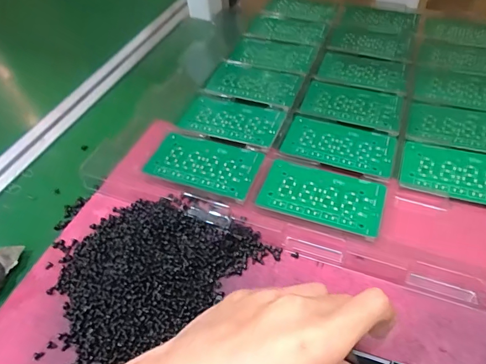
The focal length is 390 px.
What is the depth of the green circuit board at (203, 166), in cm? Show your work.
Opposite edges: (154, 152), (254, 178)
Real size ≈ 10.0 cm
Apparent size = √((254 − 154)² + (178 − 152)²) = 103 px
Distance from the camera = focal length × real size ÷ apparent size = 390 × 10.0 ÷ 103 = 37.9 cm
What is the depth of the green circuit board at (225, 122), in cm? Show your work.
Opposite edges: (185, 111), (278, 131)
Real size ≈ 10.3 cm
Apparent size = √((278 − 185)² + (131 − 111)²) = 95 px
Distance from the camera = focal length × real size ÷ apparent size = 390 × 10.3 ÷ 95 = 42.3 cm
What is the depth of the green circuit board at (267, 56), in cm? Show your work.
Opposite edges: (233, 48), (312, 61)
Real size ≈ 10.3 cm
Apparent size = √((312 − 233)² + (61 − 48)²) = 80 px
Distance from the camera = focal length × real size ÷ apparent size = 390 × 10.3 ÷ 80 = 50.2 cm
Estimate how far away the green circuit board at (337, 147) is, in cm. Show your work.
Opposite edges: (286, 133), (393, 157)
Real size ≈ 11.0 cm
Apparent size = √((393 − 286)² + (157 − 133)²) = 110 px
Distance from the camera = focal length × real size ÷ apparent size = 390 × 11.0 ÷ 110 = 39.0 cm
